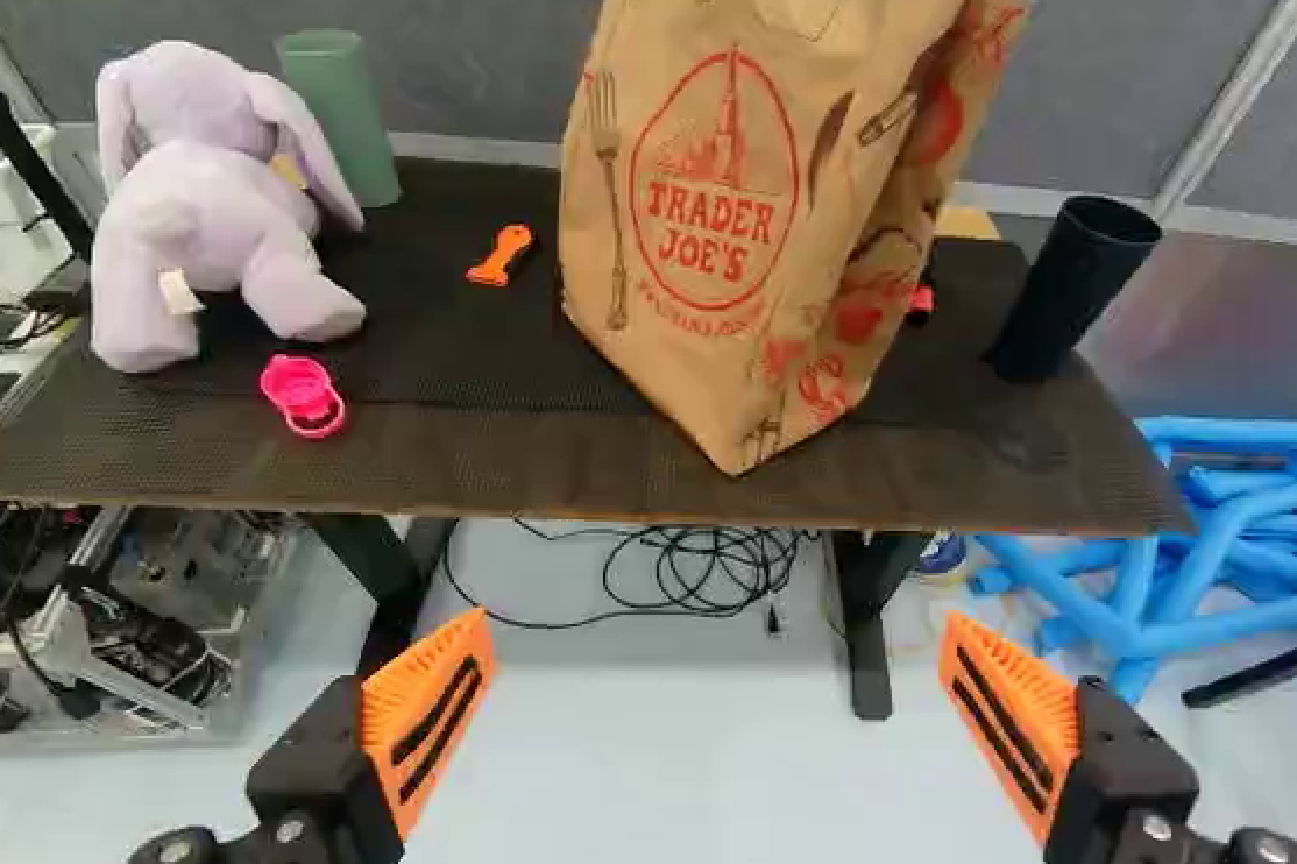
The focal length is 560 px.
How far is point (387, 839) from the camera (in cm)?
12.0
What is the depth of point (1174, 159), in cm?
86.8
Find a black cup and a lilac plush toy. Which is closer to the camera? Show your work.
Black cup: pixel (1076, 285), depth ≈ 52.0 cm
Lilac plush toy: pixel (194, 231), depth ≈ 45.3 cm
Depths: 45.3 < 52.0
Answer: lilac plush toy
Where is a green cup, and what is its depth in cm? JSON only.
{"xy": [341, 117], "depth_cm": 60.9}
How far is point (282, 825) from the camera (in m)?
0.10
